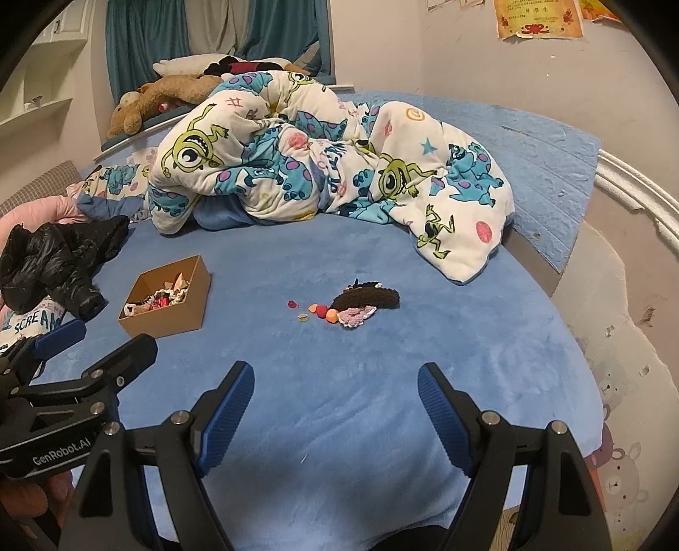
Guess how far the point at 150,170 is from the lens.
Close to 24.4 in.
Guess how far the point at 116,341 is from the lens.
Close to 18.7 in.
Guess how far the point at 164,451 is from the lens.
Close to 2.2 in.
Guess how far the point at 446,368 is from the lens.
Close to 14.7 in.
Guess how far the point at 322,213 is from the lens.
Close to 32.8 in.
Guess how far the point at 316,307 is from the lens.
Close to 19.4 in.
